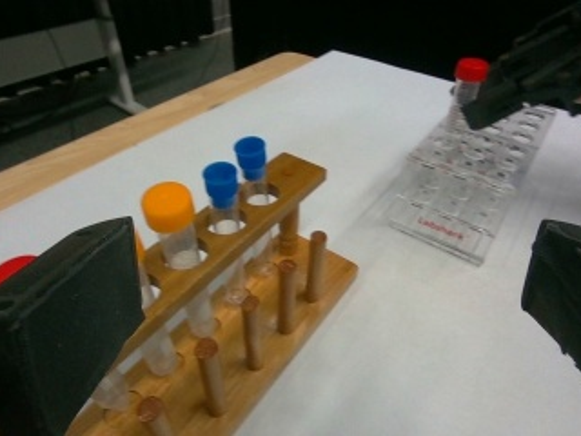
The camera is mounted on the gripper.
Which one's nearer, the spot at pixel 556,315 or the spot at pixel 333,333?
The spot at pixel 556,315
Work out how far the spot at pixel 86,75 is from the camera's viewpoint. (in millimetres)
~2044 mm
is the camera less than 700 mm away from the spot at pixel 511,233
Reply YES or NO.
YES
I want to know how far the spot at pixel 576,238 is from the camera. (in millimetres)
~74 mm
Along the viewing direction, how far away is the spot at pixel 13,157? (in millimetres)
~1514 mm
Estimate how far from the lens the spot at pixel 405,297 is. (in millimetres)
~283 mm
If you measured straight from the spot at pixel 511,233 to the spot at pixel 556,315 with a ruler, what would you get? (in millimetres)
~289 mm
